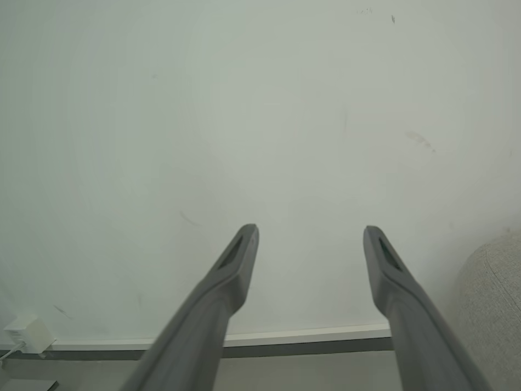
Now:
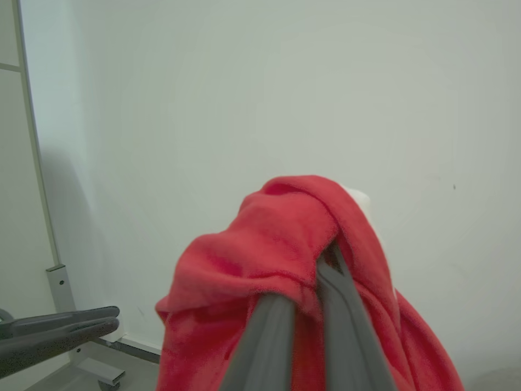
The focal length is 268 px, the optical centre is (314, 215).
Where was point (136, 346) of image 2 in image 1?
[74, 349]
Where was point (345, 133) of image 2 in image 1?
out of view
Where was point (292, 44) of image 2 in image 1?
out of view
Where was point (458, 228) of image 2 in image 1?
[407, 80]
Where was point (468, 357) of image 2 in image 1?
[446, 247]
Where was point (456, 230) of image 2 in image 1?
[406, 83]
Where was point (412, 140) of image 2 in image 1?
out of view
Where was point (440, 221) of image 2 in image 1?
[383, 75]
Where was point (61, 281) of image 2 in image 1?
out of view
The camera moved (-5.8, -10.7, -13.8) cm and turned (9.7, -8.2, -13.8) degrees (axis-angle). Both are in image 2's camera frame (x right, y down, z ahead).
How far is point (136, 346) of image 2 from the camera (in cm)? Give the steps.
Match in image 1: (74, 349)
Lens distortion: too large to triangulate
Depth by eye: about 89.4 cm
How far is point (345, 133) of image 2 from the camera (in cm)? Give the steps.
Match in image 1: out of view, so can't triangulate
Depth by eye: about 53.8 cm
